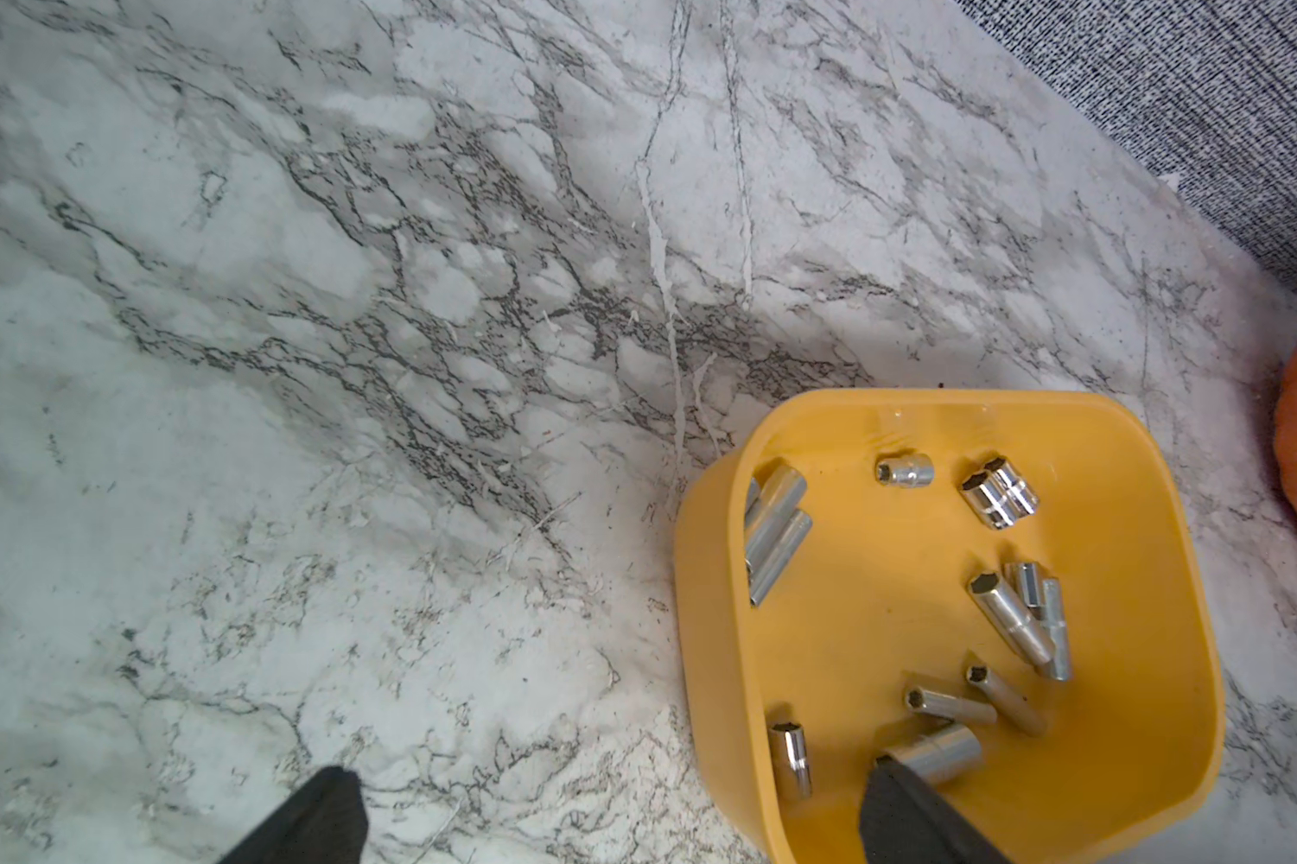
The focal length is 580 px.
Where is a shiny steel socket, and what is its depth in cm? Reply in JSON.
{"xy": [991, 592], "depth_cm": 27.8}
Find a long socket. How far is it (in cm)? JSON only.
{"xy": [1008, 700], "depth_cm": 27.4}
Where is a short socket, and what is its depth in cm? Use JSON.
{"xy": [910, 469], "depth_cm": 27.0}
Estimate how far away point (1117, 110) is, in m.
0.404
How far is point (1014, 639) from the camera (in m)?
0.284
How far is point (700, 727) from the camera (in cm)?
20.1
